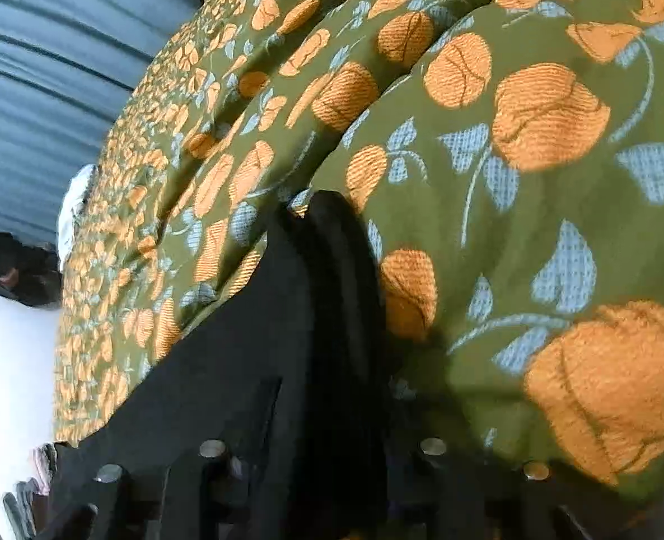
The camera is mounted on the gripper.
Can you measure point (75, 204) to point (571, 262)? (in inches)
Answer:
64.3
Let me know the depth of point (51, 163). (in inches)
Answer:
71.7
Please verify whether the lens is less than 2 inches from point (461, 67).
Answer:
No.
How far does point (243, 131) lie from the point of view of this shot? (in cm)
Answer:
23.4
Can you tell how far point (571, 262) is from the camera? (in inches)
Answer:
2.6
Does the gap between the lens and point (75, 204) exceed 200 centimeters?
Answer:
No.
